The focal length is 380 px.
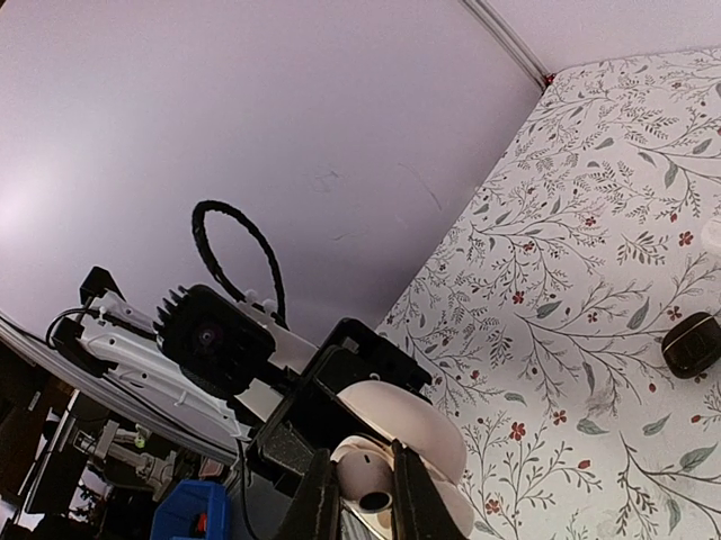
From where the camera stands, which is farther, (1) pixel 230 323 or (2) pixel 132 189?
(2) pixel 132 189

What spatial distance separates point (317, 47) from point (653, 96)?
530 millimetres

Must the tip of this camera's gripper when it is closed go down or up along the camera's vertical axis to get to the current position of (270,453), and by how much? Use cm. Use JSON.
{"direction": "down", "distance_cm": 3.4}

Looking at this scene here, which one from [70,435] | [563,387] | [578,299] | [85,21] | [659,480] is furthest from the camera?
[70,435]

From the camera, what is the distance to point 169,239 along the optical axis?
587 mm

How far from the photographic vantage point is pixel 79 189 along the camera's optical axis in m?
0.52

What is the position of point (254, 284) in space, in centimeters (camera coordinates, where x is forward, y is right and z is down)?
(64.7, -18.6, 2.8)

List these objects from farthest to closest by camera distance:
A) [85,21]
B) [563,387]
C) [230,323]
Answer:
[85,21] → [563,387] → [230,323]

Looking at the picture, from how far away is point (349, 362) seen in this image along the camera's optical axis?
0.18 meters

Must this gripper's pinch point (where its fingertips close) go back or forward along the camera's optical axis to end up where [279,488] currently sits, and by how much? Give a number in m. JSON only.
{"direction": "forward", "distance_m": 0.084}

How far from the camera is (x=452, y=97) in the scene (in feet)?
2.17

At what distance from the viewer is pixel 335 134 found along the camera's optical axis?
0.62 metres

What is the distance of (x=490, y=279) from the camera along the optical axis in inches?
19.30

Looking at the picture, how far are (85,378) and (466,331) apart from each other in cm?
66.8

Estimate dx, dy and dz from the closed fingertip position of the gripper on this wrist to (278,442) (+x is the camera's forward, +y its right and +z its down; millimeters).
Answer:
(70, -40, 29)

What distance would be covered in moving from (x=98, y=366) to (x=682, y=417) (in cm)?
54.2

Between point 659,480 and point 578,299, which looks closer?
point 659,480

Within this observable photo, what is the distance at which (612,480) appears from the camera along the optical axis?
225 mm

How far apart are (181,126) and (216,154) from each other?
3.03 inches

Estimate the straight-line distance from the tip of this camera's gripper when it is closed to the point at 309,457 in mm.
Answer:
64

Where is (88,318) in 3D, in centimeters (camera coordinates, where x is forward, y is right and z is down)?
(32.3, -28.0, 5.2)

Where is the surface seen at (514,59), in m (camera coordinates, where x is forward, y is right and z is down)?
(0.669, 0.314, -0.430)

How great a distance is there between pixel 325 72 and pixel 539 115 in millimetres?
385

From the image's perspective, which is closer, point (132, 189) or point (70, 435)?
point (132, 189)

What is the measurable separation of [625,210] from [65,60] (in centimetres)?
84.4

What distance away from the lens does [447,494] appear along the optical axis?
92 mm

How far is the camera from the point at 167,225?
58.1 centimetres
